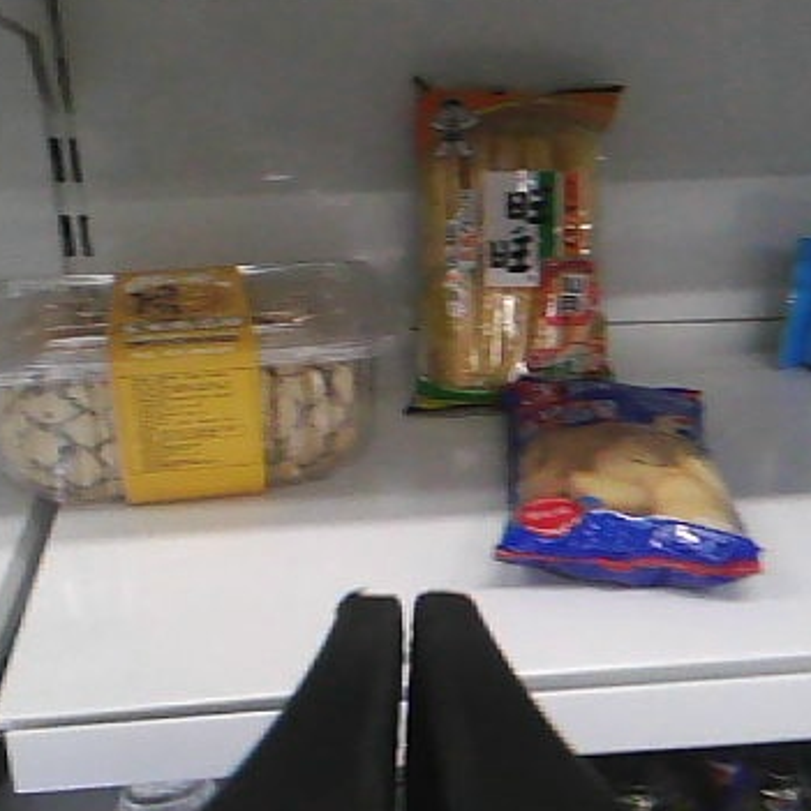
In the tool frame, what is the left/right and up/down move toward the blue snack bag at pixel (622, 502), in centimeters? right: 10.6, down: 17.1
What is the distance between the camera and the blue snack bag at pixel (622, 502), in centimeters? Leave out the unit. 53.8
